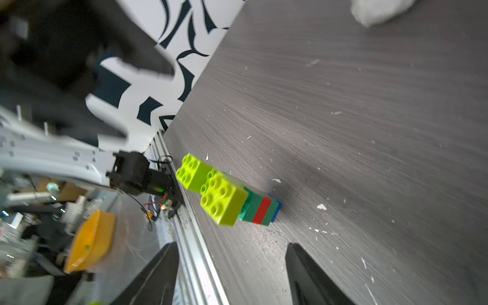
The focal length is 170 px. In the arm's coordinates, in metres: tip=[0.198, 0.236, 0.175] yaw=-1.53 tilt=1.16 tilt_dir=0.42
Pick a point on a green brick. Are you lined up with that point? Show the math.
Green brick: at (255, 198)
Spot straight below the gripper: (327, 260)
Gap right in the image ≈ -0.034 m
Gap up in the image ≈ 0.053 m
Image right, in the arm's axes = (cos(yaw), sin(yaw)) = (cos(-1.53), sin(-1.53)) = (0.041, -0.999)
Image up, in the arm's axes = (-sin(yaw), cos(yaw)) = (0.999, 0.041)
Move = gap right × image right + gap up × image up = -0.034 × (0.041, -0.999) + 0.053 × (0.999, 0.041) = (0.052, 0.036) m
Goal = tip + move = (0.198, 0.236) + (0.052, 0.036) = (0.250, 0.272) m
Distance to move = √(0.052² + 0.036²) = 0.063 m
Lined up (within 0.02 m)? 0.063 ≥ 0.02, so no
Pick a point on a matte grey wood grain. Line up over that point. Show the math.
Matte grey wood grain: at (390, 160)
Spot straight below the gripper: (327, 260)
Gap right in the image ≈ 0.093 m
Gap up in the image ≈ 0.091 m
Image right, in the arm's axes = (cos(yaw), sin(yaw)) = (cos(-1.53), sin(-1.53)) = (0.041, -0.999)
Image up, in the arm's axes = (-sin(yaw), cos(yaw)) = (0.999, 0.041)
Move = gap right × image right + gap up × image up = 0.093 × (0.041, -0.999) + 0.091 × (0.999, 0.041) = (0.095, -0.089) m
Goal = tip + move = (0.198, 0.236) + (0.095, -0.089) = (0.293, 0.147) m
Distance to move = √(0.095² + (-0.089)²) = 0.130 m
Lined up before moving (within 0.02 m)? 0.130 ≥ 0.02, so no
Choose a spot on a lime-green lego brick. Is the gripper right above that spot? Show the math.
Lime-green lego brick: at (192, 173)
Spot straight below the gripper: (327, 260)
Gap right in the image ≈ -0.082 m
Gap up in the image ≈ 0.077 m
Image right, in the arm's axes = (cos(yaw), sin(yaw)) = (cos(-1.53), sin(-1.53)) = (0.041, -0.999)
Image up, in the arm's axes = (-sin(yaw), cos(yaw)) = (0.999, 0.041)
Move = gap right × image right + gap up × image up = -0.082 × (0.041, -0.999) + 0.077 × (0.999, 0.041) = (0.074, 0.085) m
Goal = tip + move = (0.198, 0.236) + (0.074, 0.085) = (0.272, 0.321) m
Distance to move = √(0.074² + 0.085²) = 0.113 m
Lined up (within 0.02 m)? 0.113 ≥ 0.02, so no
